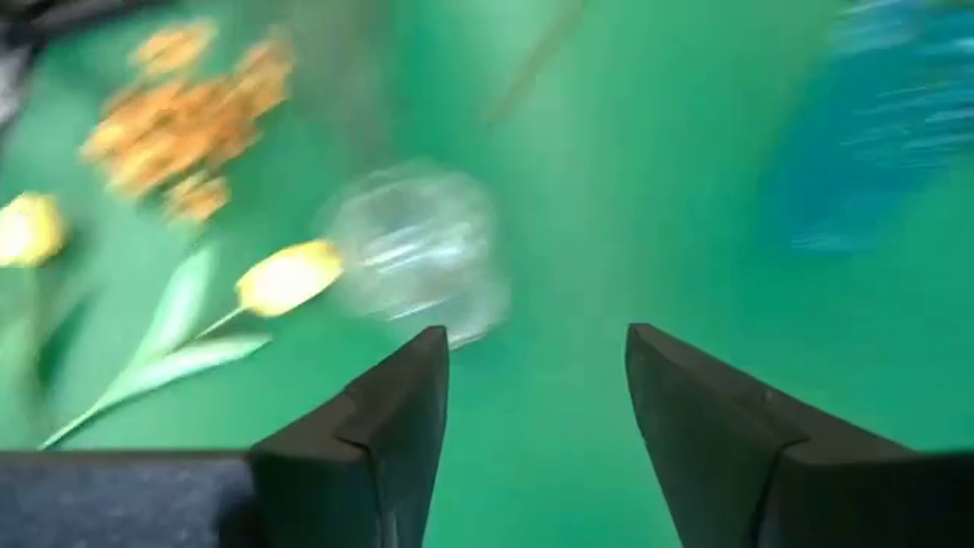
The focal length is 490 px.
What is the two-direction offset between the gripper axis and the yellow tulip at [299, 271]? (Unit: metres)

0.117 meters to the left / 0.041 meters down

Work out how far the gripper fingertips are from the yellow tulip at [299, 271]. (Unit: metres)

around 0.207 meters

